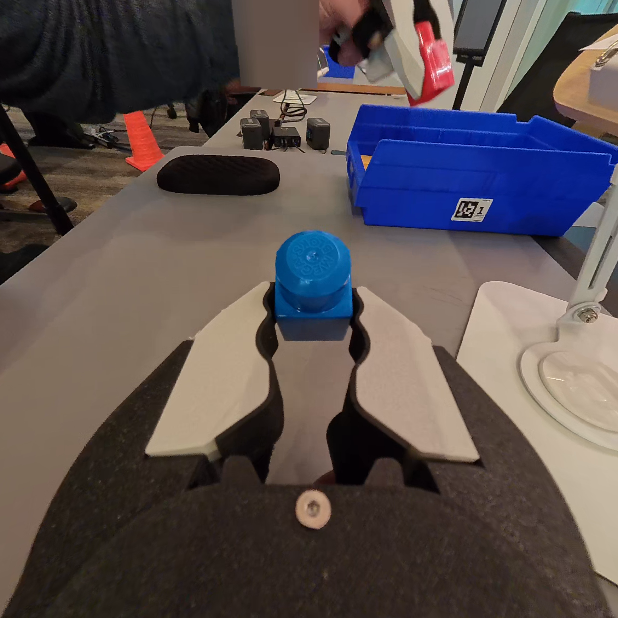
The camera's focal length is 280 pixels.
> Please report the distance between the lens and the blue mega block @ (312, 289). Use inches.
3.7 inches
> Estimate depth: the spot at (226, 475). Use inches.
2.2 inches
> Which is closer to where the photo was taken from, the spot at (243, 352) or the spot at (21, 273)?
The spot at (243, 352)
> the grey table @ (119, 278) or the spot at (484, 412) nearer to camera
The spot at (484, 412)
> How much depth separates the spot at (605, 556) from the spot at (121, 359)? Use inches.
3.0 inches
